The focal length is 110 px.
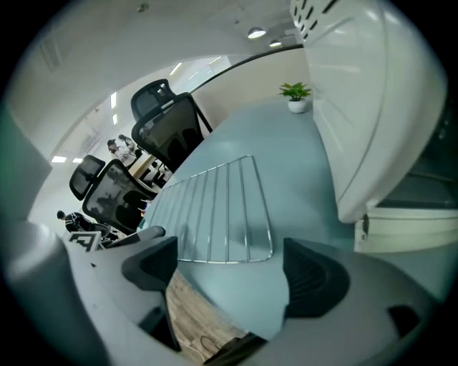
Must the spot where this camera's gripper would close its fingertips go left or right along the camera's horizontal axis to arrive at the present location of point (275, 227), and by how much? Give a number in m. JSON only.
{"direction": "right", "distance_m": 0.070}

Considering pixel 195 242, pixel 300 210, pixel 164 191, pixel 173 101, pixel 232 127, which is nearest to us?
pixel 300 210

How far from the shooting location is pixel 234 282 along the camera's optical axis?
11.3cm

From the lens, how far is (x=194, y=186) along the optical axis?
0.28 m

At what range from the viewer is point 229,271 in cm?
12.5

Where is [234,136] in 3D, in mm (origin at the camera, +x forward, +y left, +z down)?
(358, -16, -173)

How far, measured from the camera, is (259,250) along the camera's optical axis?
0.13 m

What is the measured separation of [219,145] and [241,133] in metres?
0.09

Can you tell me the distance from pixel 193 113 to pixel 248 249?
0.95m

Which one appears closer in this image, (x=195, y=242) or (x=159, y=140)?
(x=195, y=242)

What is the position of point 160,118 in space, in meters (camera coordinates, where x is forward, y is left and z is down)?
(0.528, 0.418, -0.409)

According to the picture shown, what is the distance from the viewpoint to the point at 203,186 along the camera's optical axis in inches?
10.18

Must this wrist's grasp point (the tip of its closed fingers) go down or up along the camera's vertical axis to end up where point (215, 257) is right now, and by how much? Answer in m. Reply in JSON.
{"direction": "down", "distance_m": 0.055}

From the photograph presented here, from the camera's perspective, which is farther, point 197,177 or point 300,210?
point 197,177

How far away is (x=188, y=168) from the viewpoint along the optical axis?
357 mm

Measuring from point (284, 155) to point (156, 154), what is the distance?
0.70 meters

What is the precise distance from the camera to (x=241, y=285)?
10.8cm

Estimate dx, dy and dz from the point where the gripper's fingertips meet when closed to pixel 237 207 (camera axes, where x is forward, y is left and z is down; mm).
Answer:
(76, -21, -16)

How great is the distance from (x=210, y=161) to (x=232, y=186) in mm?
141

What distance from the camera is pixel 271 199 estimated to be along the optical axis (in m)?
0.16

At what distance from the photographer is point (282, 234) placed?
0.415 feet

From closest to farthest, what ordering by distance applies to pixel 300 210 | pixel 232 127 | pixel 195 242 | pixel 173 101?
pixel 300 210
pixel 195 242
pixel 232 127
pixel 173 101

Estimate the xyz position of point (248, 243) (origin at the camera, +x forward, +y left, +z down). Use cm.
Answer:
(14.0, -2.5, 8.1)

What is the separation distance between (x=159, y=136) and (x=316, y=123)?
76.4 centimetres

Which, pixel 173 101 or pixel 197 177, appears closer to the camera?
pixel 197 177

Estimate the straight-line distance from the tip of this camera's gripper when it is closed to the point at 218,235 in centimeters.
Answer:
6.7

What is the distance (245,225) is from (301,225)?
7.8 centimetres
